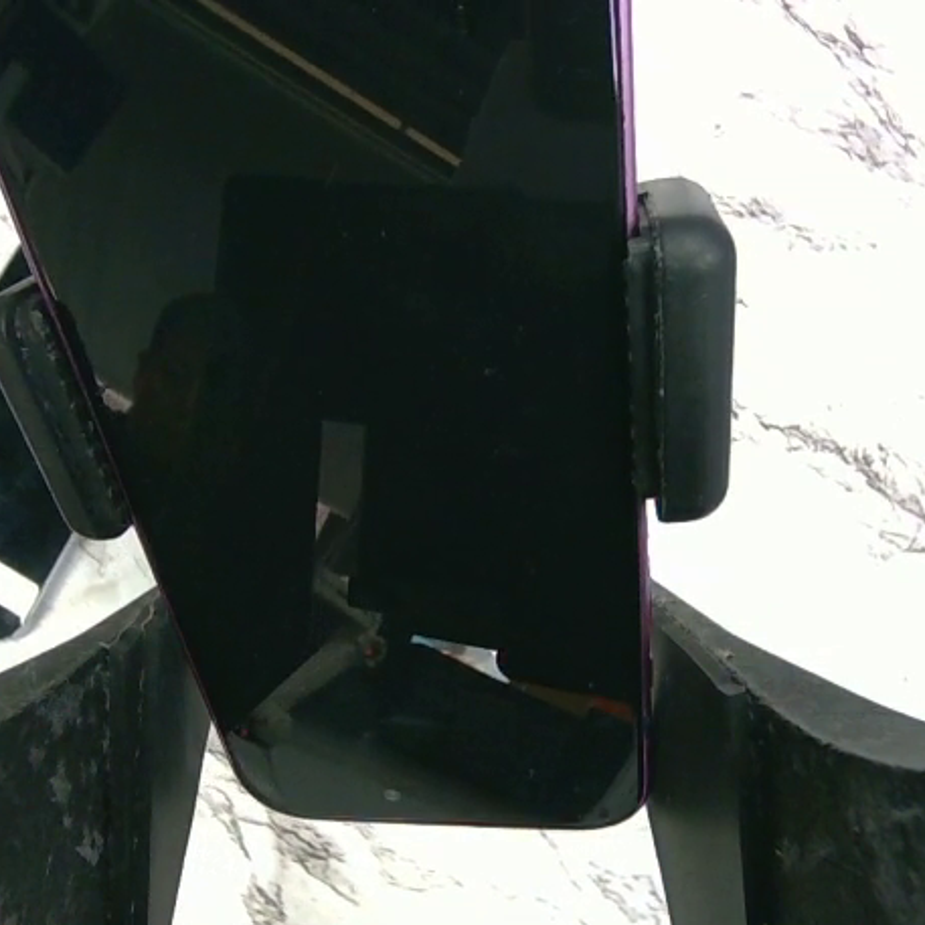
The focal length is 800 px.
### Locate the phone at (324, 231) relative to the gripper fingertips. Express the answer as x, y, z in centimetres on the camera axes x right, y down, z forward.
(-0.8, -4.9, -6.0)

